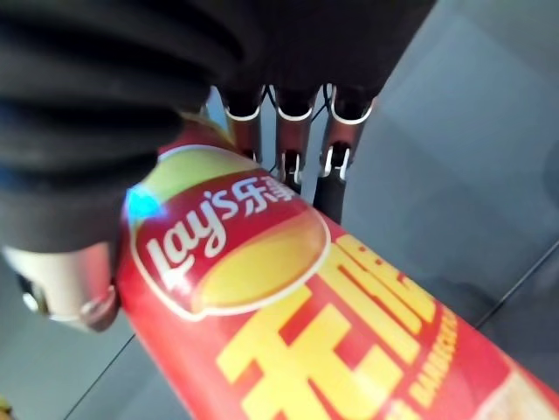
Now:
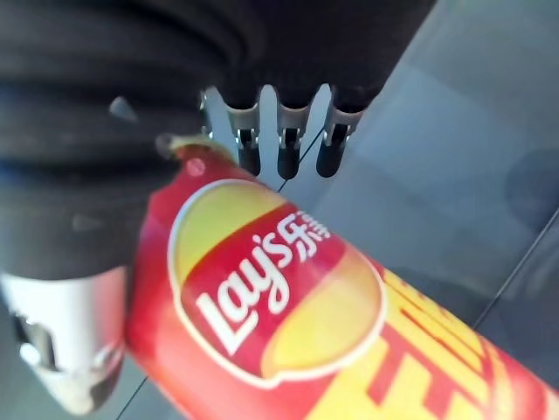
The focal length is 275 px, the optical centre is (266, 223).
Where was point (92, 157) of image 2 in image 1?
on the gripper
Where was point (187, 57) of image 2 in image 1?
on the gripper
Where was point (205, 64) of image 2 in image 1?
on the gripper
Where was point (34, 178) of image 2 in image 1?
on the gripper
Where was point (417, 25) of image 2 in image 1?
on the gripper
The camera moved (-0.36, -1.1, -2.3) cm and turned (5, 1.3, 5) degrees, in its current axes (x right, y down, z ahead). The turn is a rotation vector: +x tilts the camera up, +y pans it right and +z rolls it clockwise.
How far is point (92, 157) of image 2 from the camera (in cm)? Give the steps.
Same point in image 1: it moves with the camera, so can't triangulate
Depth ~ 4.5 cm
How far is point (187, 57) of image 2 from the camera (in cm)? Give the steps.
Same point in image 1: it moves with the camera, so can't triangulate
Depth ~ 4.7 cm
